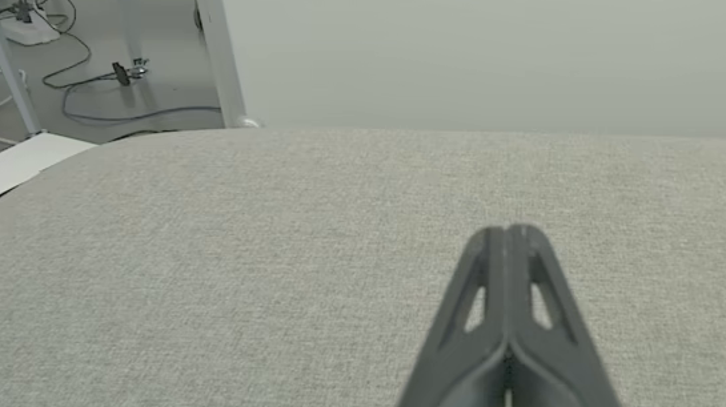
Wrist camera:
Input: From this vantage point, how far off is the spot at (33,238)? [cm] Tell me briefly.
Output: Close to 40.6 centimeters.
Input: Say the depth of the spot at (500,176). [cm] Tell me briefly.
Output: Around 39.7 centimeters.
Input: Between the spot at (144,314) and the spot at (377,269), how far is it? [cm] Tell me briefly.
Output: It's about 11.0 centimeters.
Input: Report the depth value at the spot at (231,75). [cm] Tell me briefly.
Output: 77.8 centimeters.
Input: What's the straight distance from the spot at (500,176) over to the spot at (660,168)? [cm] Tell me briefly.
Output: I get 10.2 centimeters.
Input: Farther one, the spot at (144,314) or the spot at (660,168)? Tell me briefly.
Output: The spot at (660,168) is deeper.
